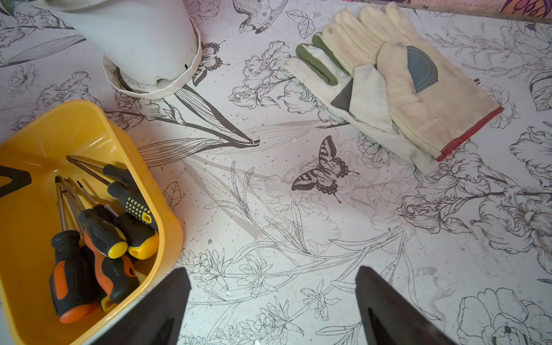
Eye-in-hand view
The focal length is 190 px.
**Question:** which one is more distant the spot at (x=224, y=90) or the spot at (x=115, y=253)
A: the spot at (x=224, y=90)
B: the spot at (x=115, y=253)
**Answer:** A: the spot at (x=224, y=90)

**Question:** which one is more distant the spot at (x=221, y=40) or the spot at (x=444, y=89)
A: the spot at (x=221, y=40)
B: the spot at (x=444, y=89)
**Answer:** A: the spot at (x=221, y=40)

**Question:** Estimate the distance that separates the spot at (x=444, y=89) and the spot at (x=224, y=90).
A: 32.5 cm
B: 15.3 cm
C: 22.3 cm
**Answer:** A: 32.5 cm

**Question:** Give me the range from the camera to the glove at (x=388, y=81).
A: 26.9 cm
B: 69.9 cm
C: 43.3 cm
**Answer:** A: 26.9 cm

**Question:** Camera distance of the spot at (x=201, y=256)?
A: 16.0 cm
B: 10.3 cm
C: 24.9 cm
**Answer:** C: 24.9 cm

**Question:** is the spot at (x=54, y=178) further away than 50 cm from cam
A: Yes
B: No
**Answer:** B: No

